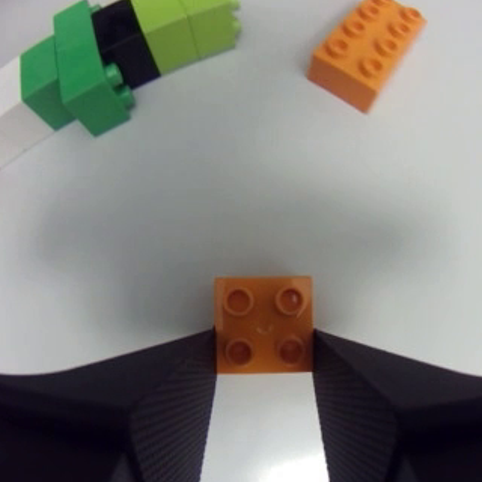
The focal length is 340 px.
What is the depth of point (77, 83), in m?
0.104
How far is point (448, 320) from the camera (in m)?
0.127
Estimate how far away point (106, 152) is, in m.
0.133
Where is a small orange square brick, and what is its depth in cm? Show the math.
Pixel: (264, 315)
Endpoints: (214, 325), (312, 325)
Size in pixels = 312 − 214 = 98 px
Actual size ≈ 3.2 cm
Distance = focal length × actual size ÷ size in pixels = 340 × 3.2 ÷ 98 = 11.1 cm
